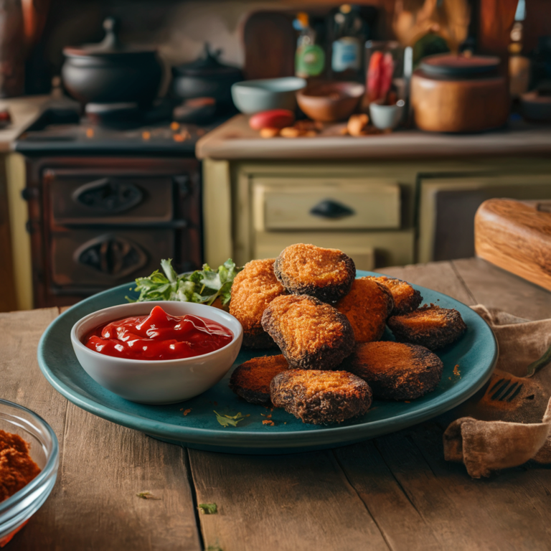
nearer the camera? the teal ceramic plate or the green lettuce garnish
The teal ceramic plate is closer.

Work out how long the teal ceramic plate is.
Best guess, 24.9 cm.

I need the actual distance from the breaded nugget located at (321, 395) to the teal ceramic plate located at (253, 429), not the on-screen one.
Roughly 4.4 cm in a straight line.

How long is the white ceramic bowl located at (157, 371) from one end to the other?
9.4 cm.

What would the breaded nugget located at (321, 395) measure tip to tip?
Looks like 5.8 cm.

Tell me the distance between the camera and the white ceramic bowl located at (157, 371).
Roughly 56.2 cm from the viewpoint.

